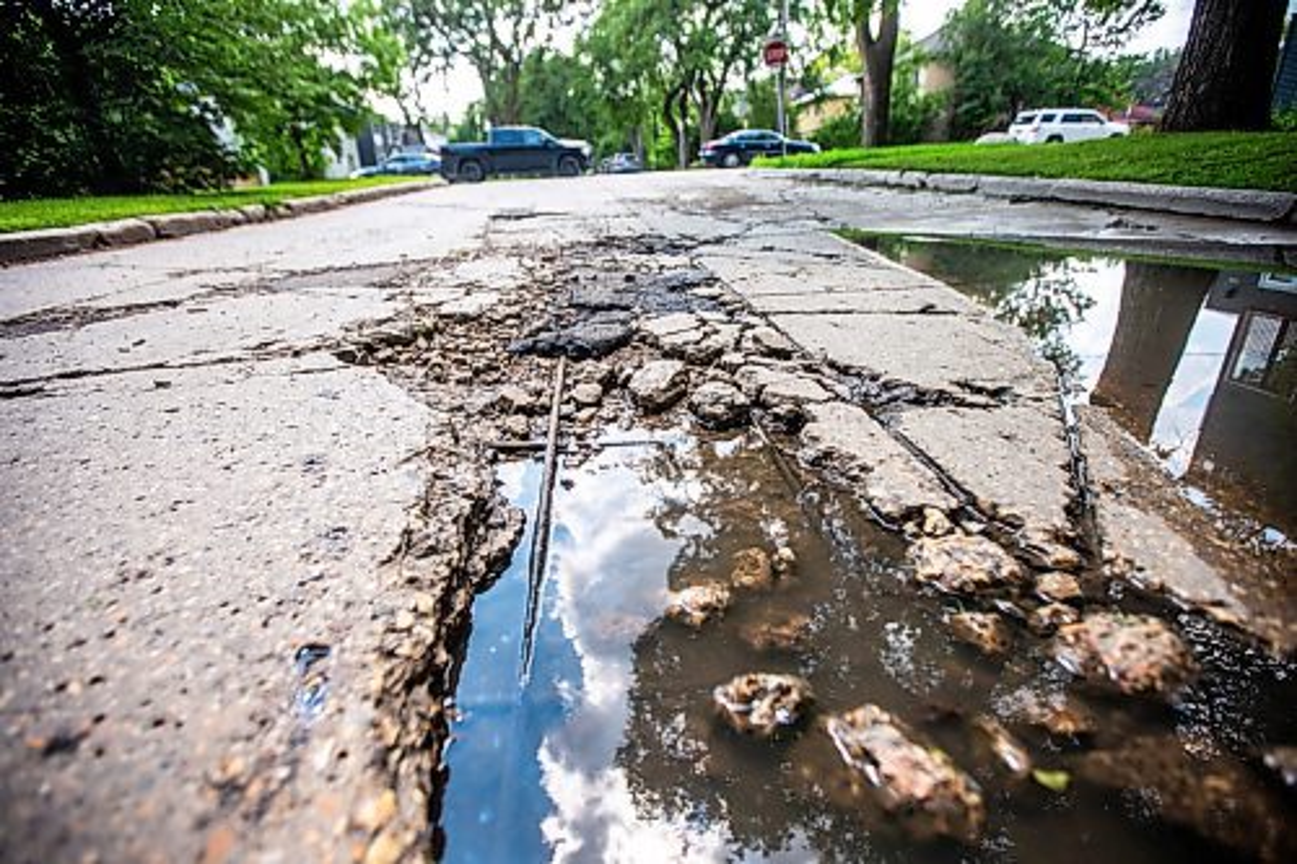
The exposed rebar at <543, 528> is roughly 1.4cm across.
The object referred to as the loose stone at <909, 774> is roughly 14.0cm long.
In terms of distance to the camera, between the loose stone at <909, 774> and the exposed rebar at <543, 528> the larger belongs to the exposed rebar.
